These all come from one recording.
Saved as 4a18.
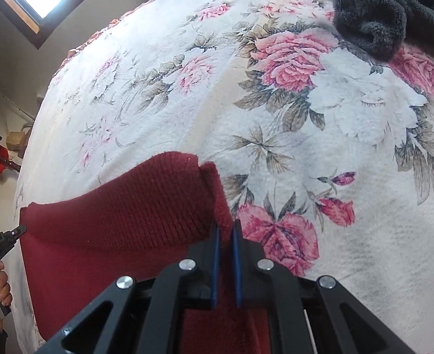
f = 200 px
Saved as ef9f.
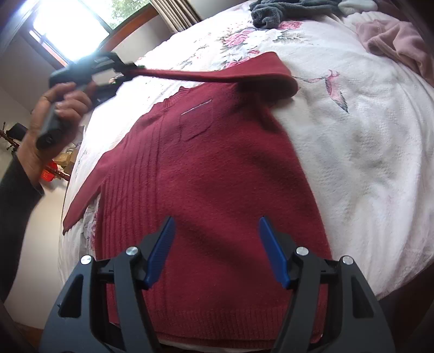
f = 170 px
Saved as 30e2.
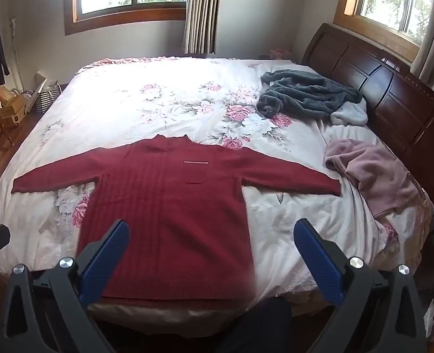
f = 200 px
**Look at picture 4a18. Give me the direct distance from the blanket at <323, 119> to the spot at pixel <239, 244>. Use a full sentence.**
The real-world distance between the blanket at <323, 119> and the spot at pixel <239, 244> is approximately 16.2 centimetres.

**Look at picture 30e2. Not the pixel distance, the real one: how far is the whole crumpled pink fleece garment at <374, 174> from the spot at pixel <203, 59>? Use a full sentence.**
The 3D distance between the whole crumpled pink fleece garment at <374, 174> and the spot at pixel <203, 59> comes to 139.6 centimetres.

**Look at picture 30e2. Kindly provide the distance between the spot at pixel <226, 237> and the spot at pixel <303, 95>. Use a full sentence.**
The spot at pixel <226, 237> and the spot at pixel <303, 95> sit about 84.6 centimetres from each other.

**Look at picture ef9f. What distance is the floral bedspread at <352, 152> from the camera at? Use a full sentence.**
From where the picture was taken, the floral bedspread at <352, 152> is about 17.3 centimetres away.

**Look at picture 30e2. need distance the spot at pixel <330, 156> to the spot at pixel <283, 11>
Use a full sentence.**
The spot at pixel <283, 11> lies at a distance from the spot at pixel <330, 156> of about 182.3 centimetres.

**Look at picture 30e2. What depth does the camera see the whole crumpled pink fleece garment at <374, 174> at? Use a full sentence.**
The camera's distance to the whole crumpled pink fleece garment at <374, 174> comes out to 59.9 centimetres.

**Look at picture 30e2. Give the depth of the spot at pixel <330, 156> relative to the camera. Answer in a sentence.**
The camera's distance to the spot at pixel <330, 156> comes out to 74.4 centimetres.

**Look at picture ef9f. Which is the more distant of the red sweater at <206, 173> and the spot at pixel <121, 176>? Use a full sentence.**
Between the red sweater at <206, 173> and the spot at pixel <121, 176>, the one lying at greater depth is the spot at pixel <121, 176>.

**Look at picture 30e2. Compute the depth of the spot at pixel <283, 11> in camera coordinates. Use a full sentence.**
The camera sees the spot at pixel <283, 11> at a depth of 148.2 centimetres.

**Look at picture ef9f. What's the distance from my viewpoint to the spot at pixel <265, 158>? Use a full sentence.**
The spot at pixel <265, 158> has a depth from the camera of 22.0 centimetres.

